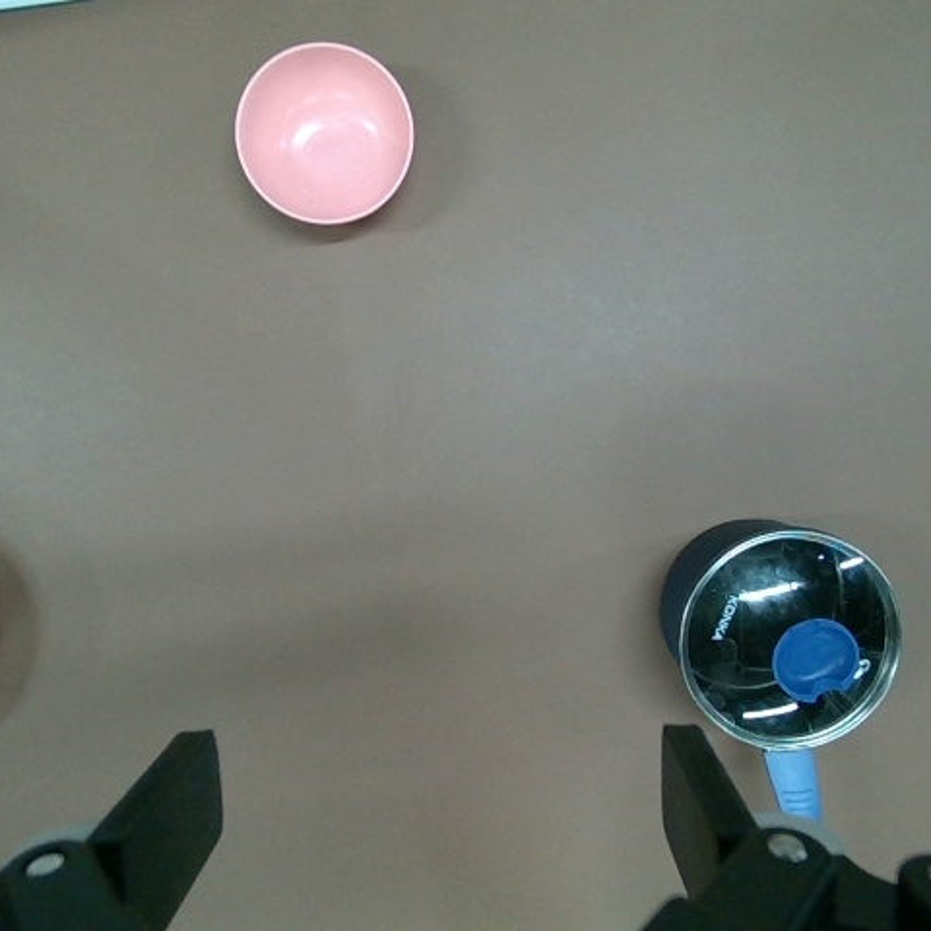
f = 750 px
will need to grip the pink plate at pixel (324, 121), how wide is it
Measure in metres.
About 0.138 m
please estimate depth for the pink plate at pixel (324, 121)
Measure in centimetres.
About 60.7 cm
